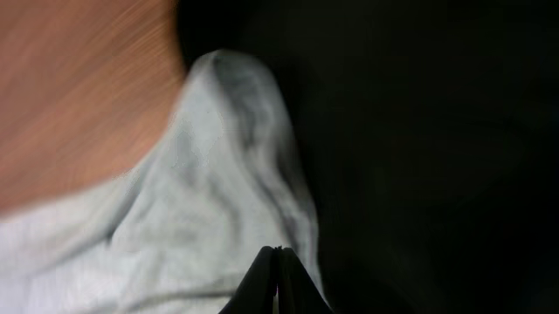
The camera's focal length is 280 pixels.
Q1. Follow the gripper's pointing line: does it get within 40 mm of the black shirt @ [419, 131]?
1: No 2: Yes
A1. 1

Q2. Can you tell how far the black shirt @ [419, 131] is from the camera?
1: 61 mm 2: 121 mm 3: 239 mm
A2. 2

